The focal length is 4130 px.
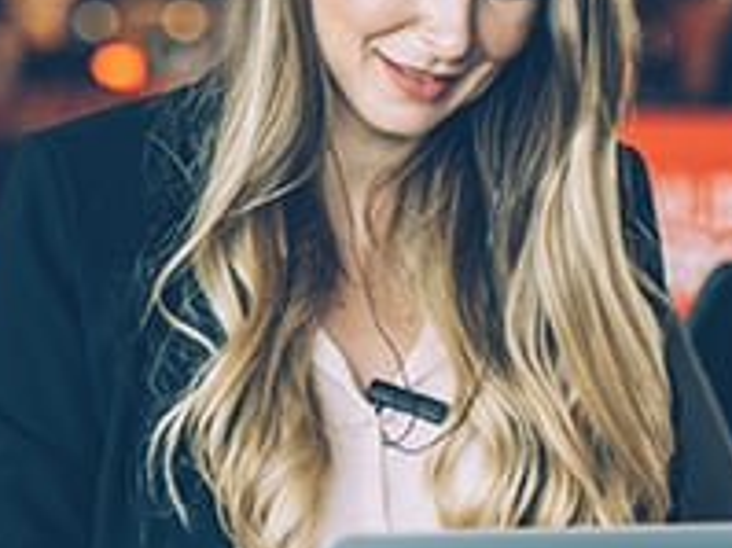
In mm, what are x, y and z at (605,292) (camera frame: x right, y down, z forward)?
(158, 12, 2769)

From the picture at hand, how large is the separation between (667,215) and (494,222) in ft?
30.0

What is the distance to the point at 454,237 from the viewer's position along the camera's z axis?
9.10ft

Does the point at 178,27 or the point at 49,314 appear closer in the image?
the point at 49,314

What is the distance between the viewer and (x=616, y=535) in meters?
2.12

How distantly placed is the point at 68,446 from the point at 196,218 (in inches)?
6.8

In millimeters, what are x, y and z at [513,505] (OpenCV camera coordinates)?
(95, 151, 2711)

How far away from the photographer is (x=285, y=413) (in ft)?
8.74

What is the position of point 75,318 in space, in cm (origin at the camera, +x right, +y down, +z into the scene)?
(-19, 3, 272)

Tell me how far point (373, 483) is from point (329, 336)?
10 cm

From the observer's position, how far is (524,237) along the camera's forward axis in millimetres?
2771

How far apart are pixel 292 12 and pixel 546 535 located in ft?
2.19

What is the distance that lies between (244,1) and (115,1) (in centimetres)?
2259

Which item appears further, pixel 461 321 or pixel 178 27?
pixel 178 27

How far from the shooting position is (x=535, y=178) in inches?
109

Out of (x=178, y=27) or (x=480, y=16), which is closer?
(x=480, y=16)

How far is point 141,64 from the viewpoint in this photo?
77.0ft

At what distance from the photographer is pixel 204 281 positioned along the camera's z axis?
2.66 m

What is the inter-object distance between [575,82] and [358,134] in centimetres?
15

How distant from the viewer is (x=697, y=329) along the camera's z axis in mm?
3959

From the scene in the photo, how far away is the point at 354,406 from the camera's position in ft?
8.97
